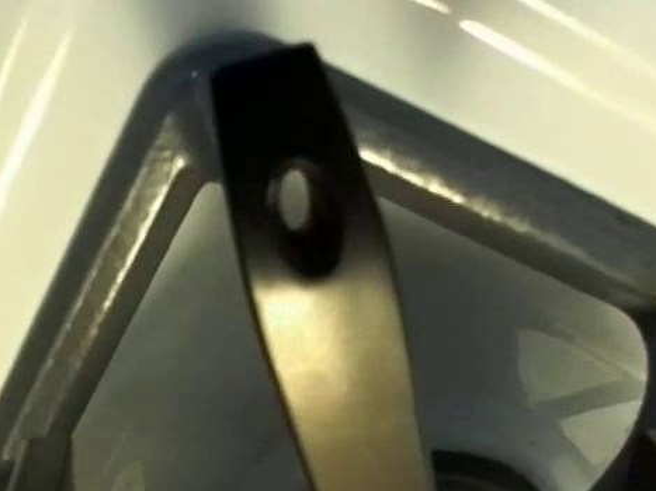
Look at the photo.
By my estimate, point [276, 331] is six inches from the camera.
In the comparison between point [47, 420] and point [7, 51], the closer to the camera is point [7, 51].
Ranking point [250, 483] and point [266, 298] by depth, the farther comes out as point [250, 483].
Point [483, 313] sits eleven inches from the camera.
